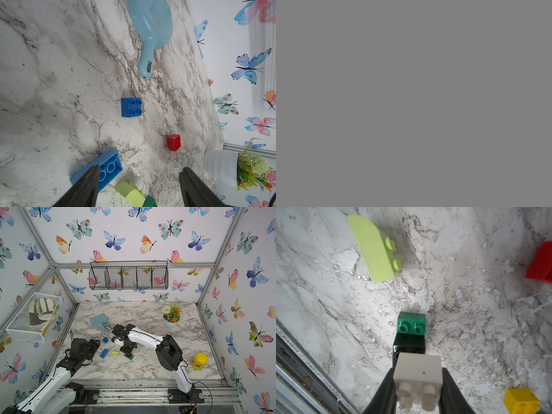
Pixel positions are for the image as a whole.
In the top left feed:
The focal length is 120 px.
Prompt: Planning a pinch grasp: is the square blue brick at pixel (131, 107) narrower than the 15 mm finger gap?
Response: no

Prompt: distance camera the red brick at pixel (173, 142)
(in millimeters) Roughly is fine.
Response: about 292 mm

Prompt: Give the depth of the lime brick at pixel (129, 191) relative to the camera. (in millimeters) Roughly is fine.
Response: about 180 mm

